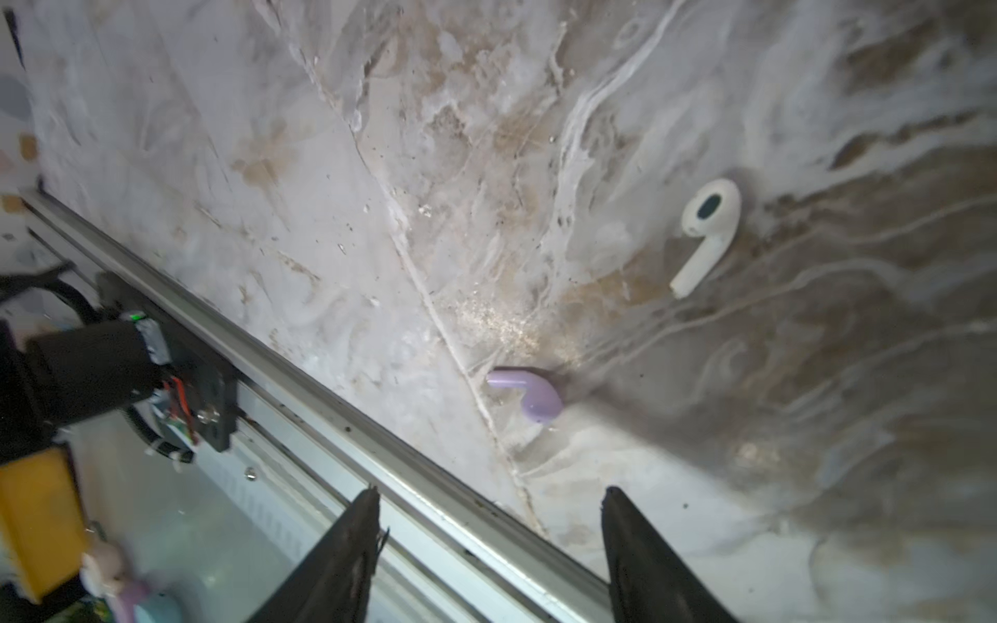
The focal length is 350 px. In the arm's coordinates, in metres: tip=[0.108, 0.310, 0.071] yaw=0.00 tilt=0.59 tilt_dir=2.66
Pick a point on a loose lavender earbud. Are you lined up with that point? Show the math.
Loose lavender earbud: pixel (531, 396)
Spot straight below the gripper: (553, 421)
Gap right in the picture ~ -0.008 m
Gap up in the picture ~ 0.009 m
Picture right, in the arm's axes = (cos(yaw), sin(yaw)) = (cos(0.00), sin(0.00)) = (1.000, 0.000)
Picture up, in the arm's axes = (-sin(yaw), cos(yaw)) = (0.000, 1.000)
Move = gap right * picture right + gap up * picture up = -0.008 * (1.000, 0.000) + 0.009 * (0.000, 1.000) = (-0.008, 0.009) m
Target = tip + move = (0.108, 0.310) + (-0.008, 0.009) = (0.100, 0.319) m
Length of the move = sqrt((-0.008)**2 + 0.009**2) = 0.012 m
Lined up (within 0.02 m)? 0.012 < 0.02, so yes
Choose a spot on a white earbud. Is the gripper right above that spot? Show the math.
White earbud: pixel (704, 231)
Spot straight below the gripper: (553, 421)
Gap right in the picture ~ 0.044 m
Gap up in the picture ~ 0.068 m
Picture right, in the arm's axes = (cos(yaw), sin(yaw)) = (cos(0.00), sin(0.00)) = (1.000, 0.000)
Picture up, in the arm's axes = (-sin(yaw), cos(yaw)) = (0.000, 1.000)
Move = gap right * picture right + gap up * picture up = 0.044 * (1.000, 0.000) + 0.068 * (0.000, 1.000) = (0.044, 0.068) m
Target = tip + move = (0.108, 0.310) + (0.044, 0.068) = (0.152, 0.378) m
Length of the move = sqrt(0.044**2 + 0.068**2) = 0.081 m
Lined up (within 0.02 m)? 0.081 >= 0.02, so no
